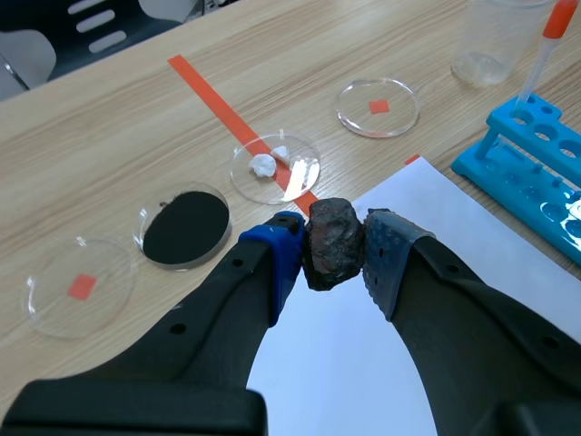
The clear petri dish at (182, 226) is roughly 3.5 inches across.
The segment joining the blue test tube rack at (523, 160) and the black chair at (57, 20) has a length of 41.6 inches.
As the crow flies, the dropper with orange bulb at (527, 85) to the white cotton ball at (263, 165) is 9.0 inches.
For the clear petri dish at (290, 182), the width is 3.7 inches.
